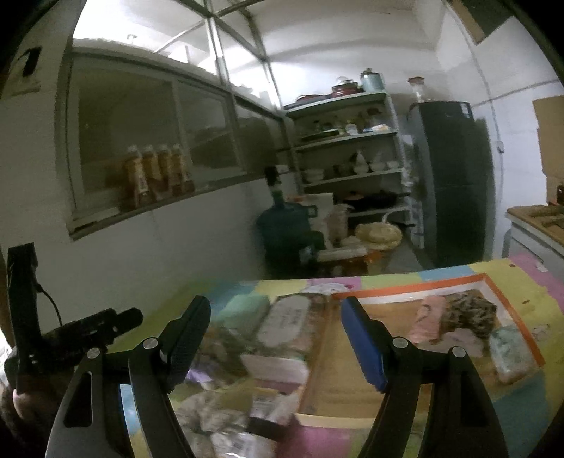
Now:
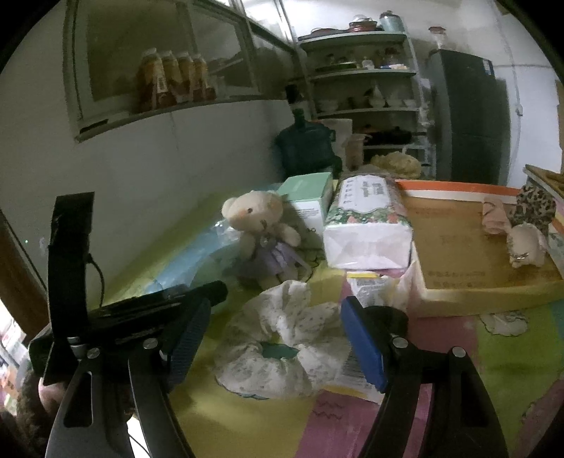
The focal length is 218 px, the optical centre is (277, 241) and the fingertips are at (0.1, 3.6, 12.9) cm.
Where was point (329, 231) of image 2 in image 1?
[244, 358]
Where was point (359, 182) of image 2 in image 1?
[284, 308]
